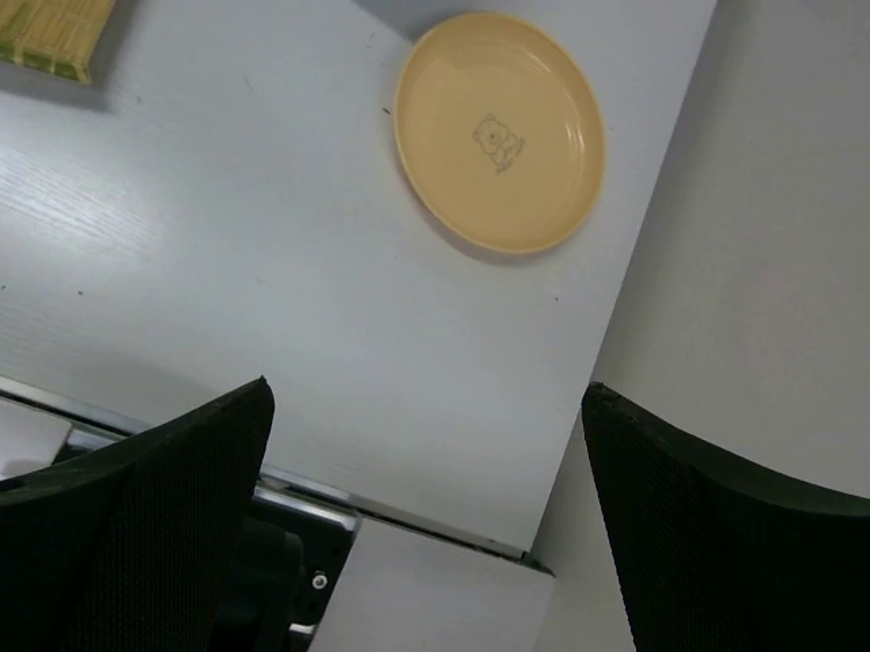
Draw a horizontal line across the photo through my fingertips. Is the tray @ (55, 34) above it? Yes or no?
Yes.
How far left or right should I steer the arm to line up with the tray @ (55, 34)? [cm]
My estimate is 22.6 cm left.
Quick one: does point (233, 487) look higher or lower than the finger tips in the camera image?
Point (233, 487) is lower in the camera image.
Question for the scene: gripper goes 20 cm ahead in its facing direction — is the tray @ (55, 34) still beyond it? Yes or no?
Yes
